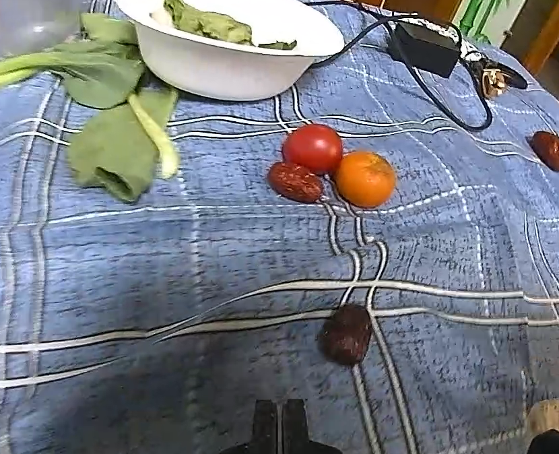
What distance is the spot at (397, 77) from the camera at? Give it in centimeters. Format: JSON
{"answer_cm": 35.1}
depth of the spot at (378, 286) relative to the spot at (56, 298), how much more
Give it in centimeters. Format: JSON
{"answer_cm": 3.7}
does the spot at (367, 289) sit closer to the lens than the spot at (60, 49) does
Format: JSON
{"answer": true}
the spot at (384, 202) or the spot at (144, 201) nearer to camera
Format: JSON
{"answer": "spot at (144, 201)"}
Please compute the straight-line distance between the spot at (397, 77) and the spot at (367, 289). Give it in centimeters. Format: JSON
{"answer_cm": 24.3}
